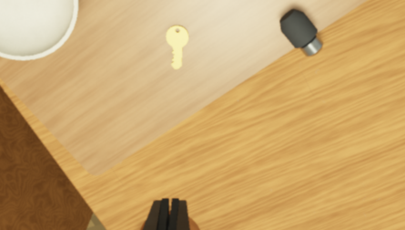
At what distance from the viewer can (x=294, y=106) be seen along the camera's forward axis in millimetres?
443

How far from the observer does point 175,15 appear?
1.359 feet

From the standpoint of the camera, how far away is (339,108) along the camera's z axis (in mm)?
442

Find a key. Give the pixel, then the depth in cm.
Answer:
[176,43], 42.0 cm

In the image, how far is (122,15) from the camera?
1.365ft

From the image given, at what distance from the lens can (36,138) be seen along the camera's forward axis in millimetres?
947

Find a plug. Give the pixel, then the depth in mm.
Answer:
(301, 32), 392 mm

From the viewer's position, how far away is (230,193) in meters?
0.483
